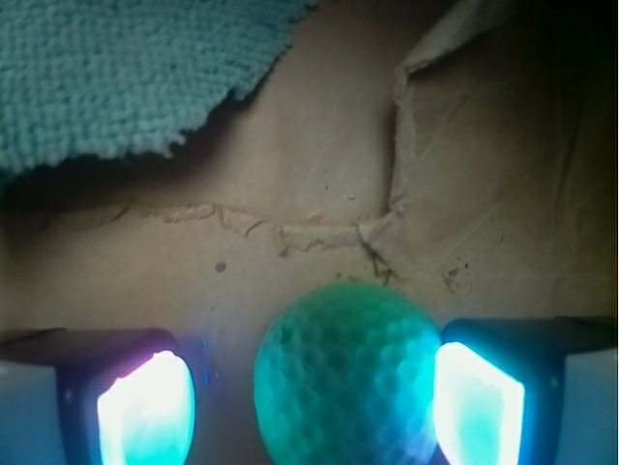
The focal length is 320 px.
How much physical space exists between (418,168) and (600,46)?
84mm

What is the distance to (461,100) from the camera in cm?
9.8

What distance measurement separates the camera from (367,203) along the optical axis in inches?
3.82

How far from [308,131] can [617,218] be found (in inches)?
4.16

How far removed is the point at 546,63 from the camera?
9.9 cm

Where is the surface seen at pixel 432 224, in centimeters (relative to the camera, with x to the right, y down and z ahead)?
(4.2, -0.4, 9.7)

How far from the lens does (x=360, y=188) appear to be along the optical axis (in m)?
0.10

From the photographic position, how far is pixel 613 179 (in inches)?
3.70

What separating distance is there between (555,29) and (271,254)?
0.413 feet

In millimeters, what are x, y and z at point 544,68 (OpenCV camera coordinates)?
(85, -57, 99)

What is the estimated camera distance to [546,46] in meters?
0.10

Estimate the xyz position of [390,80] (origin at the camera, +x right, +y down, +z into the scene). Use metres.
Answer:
(0.030, -0.048, 0.097)

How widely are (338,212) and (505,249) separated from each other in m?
0.05

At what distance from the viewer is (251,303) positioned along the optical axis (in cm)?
9.1

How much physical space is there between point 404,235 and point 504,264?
0.106 ft

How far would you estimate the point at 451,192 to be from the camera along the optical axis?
9.7cm

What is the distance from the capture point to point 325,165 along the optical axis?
0.10 meters

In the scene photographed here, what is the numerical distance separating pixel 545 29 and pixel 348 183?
9.1 cm
